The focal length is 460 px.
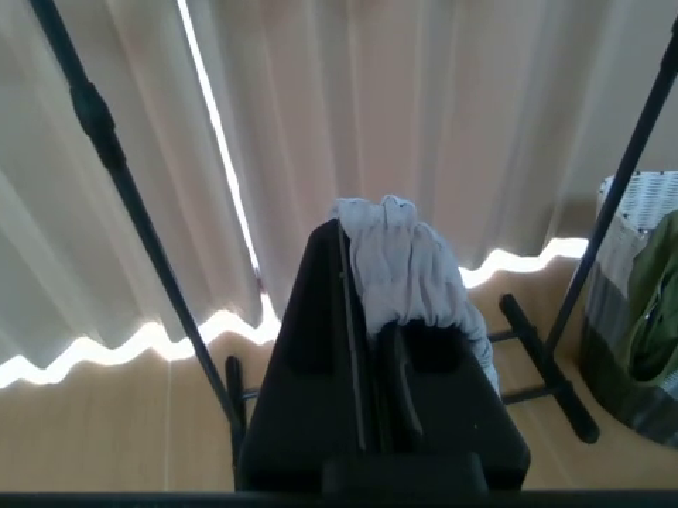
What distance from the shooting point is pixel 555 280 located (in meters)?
1.273

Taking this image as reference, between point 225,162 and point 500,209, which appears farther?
point 500,209

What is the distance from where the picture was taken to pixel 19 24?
2.277 feet

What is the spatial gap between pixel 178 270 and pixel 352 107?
565 mm

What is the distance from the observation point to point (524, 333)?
114.8 centimetres

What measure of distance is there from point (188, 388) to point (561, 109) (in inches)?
41.39

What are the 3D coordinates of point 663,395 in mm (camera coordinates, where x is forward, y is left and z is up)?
(891, -612, -269)

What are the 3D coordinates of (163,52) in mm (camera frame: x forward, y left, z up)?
(772, 301, 344)

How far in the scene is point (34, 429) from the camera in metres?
1.030

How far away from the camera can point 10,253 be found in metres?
0.988

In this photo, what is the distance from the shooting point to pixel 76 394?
1.085 meters

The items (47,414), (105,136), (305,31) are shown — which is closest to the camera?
(105,136)

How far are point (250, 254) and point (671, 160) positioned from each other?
1.072m

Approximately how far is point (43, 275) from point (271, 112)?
66.5cm

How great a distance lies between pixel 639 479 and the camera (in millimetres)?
930

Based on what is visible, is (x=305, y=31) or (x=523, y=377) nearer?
(x=305, y=31)

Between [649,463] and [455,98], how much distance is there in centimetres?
83.5

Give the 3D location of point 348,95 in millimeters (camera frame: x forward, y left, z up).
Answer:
(897, -16, 309)

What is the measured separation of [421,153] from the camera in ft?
3.312

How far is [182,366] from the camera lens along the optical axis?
3.680 feet

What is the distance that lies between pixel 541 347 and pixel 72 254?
3.633 ft

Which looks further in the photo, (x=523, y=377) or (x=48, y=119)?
(x=523, y=377)

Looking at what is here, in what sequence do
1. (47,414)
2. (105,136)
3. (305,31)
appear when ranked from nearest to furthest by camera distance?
(105,136) < (305,31) < (47,414)
